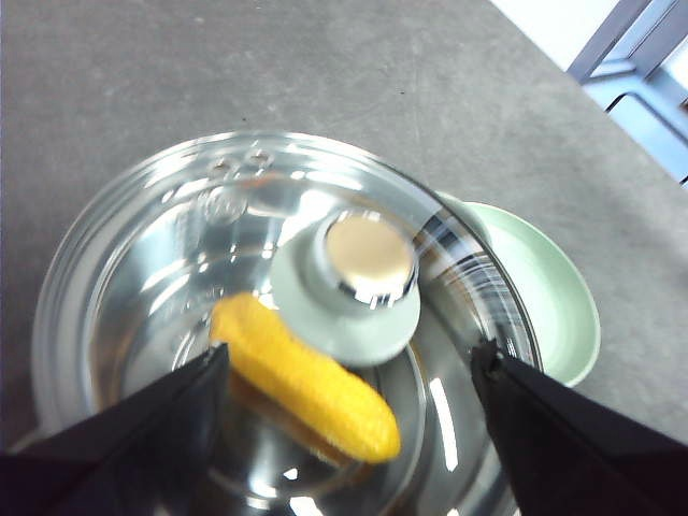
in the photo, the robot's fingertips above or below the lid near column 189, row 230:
below
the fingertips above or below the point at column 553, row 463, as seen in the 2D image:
above
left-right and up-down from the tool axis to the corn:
1.2 inches left, 3.4 inches down
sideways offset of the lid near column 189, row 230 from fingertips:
3.7 inches left
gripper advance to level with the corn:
4.7 inches
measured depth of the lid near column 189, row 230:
11.1 inches
